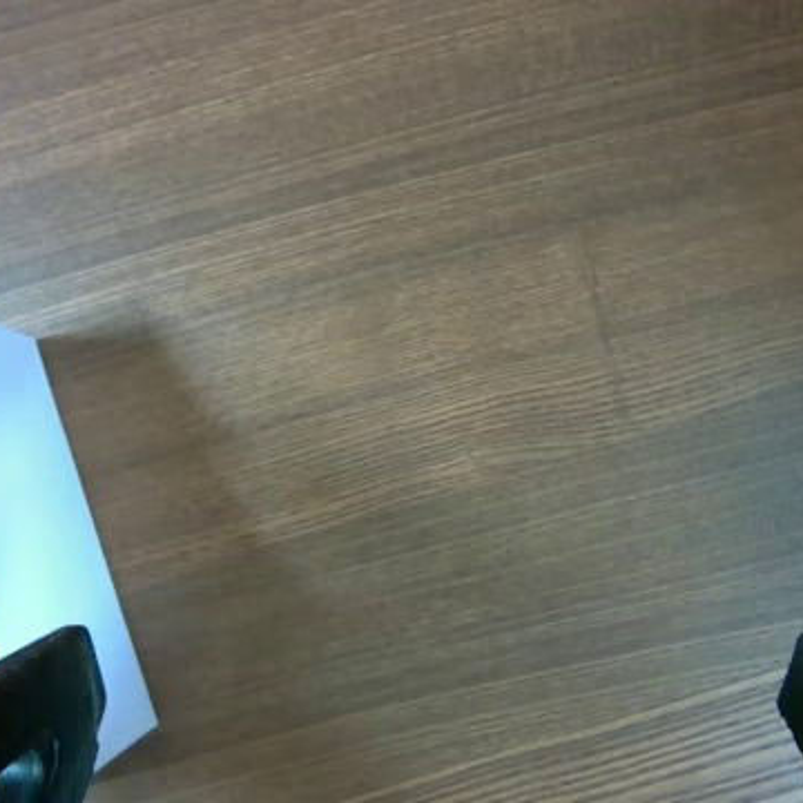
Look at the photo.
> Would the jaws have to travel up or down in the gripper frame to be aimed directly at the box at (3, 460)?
Down
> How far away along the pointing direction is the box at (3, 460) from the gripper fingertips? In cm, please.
Roughly 17.4 cm
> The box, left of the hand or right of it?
Left
